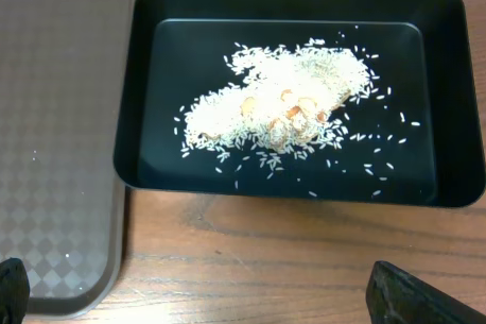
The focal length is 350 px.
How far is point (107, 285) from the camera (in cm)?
27.5
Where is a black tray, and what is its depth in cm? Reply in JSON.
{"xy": [400, 18], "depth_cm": 31.1}
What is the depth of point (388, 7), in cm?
30.2
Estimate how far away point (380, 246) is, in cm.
27.3
